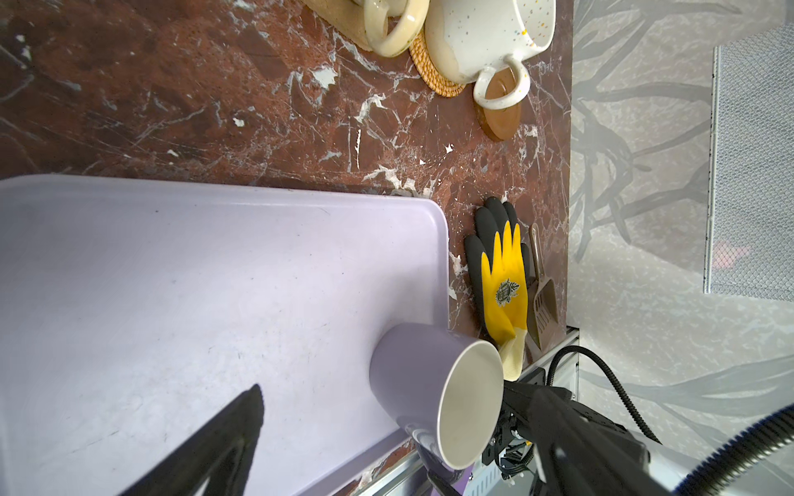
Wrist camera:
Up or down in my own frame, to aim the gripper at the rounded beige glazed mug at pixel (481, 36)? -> Move up.
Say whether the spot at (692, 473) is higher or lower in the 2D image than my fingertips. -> In the 2D image, the spot at (692, 473) appears lower than the fingertips.
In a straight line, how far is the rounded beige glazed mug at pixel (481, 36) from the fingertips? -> It measures 27.5 centimeters.
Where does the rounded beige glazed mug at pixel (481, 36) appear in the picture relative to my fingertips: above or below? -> The rounded beige glazed mug at pixel (481, 36) appears above the fingertips in the picture.
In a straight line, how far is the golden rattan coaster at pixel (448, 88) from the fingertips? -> It measures 31.2 centimeters.
